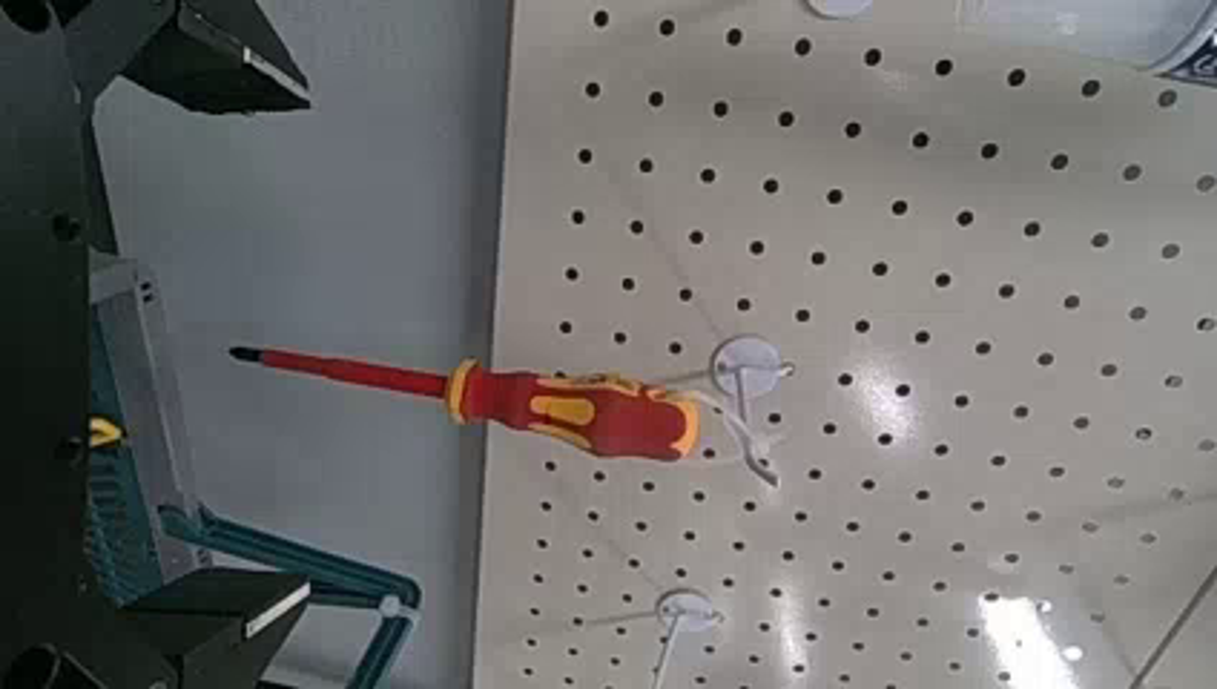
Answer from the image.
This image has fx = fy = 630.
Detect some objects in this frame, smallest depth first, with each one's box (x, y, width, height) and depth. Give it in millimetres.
1. white pegboard: [476, 0, 741, 689], 284 mm
2. white pegboard hook: [652, 589, 71, 100], 386 mm

